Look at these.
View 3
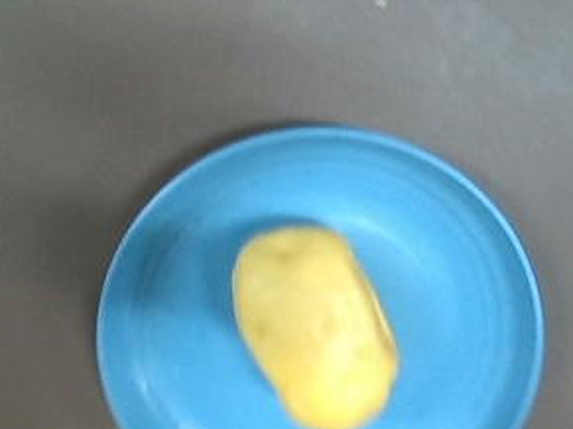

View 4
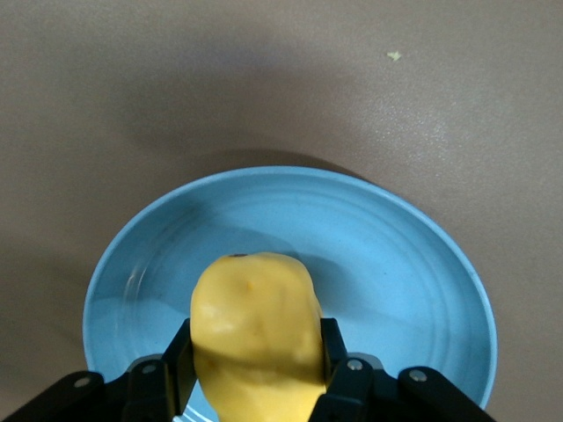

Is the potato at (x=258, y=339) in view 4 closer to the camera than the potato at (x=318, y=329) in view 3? Yep.
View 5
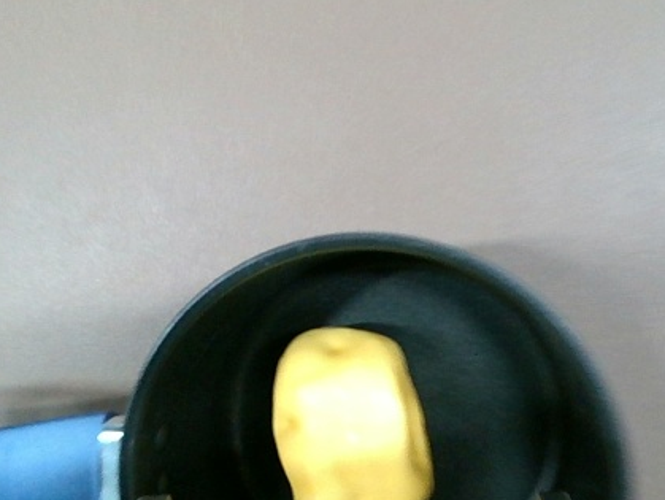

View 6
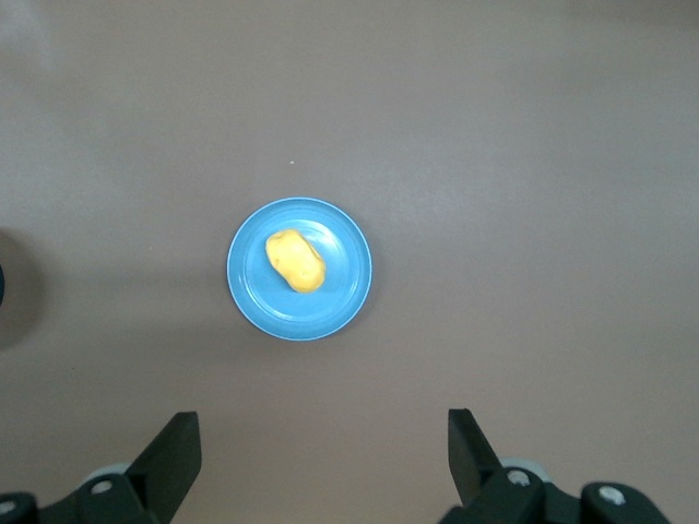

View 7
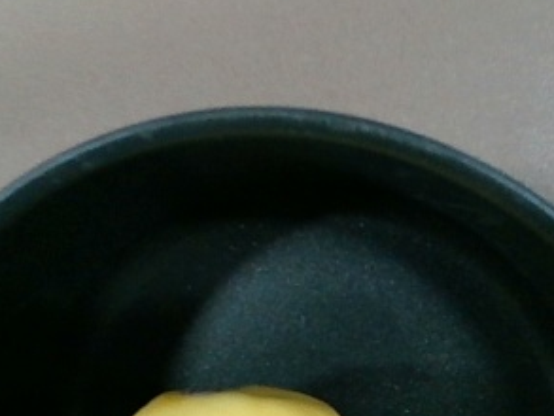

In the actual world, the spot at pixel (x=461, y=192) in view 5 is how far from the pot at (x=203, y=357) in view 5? 0.130 metres.
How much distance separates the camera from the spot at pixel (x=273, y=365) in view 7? 0.202 metres.
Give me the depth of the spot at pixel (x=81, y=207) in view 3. 0.347 metres.
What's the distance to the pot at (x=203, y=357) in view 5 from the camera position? 0.244 metres.
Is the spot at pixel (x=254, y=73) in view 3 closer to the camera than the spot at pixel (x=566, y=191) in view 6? Yep.
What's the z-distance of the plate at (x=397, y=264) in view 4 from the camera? 0.154 metres.
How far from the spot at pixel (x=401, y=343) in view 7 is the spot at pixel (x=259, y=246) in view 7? 0.047 metres.
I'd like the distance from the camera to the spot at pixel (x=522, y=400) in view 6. 0.627 metres.
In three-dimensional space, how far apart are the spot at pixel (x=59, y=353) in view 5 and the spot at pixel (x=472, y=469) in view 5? 0.205 metres.
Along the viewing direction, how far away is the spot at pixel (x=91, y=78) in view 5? 0.307 metres.
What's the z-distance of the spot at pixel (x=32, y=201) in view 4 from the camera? 0.172 metres.
